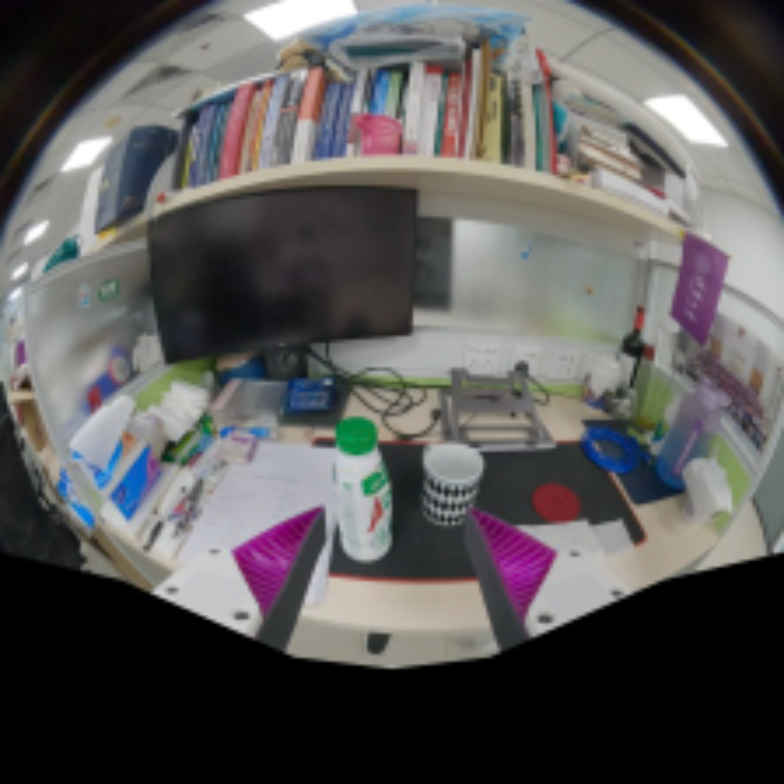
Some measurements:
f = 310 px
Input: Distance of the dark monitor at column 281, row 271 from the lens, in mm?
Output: Roughly 538 millimeters.
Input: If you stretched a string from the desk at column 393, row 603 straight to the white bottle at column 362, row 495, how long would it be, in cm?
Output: It's about 15.6 centimeters.
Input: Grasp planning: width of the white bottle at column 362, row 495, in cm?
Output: I'd put it at 5.7 centimeters.
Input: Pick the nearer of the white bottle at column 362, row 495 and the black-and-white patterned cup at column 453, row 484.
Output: The white bottle, by the look of it.
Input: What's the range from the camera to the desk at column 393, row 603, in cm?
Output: Depth: 30.1 centimeters.
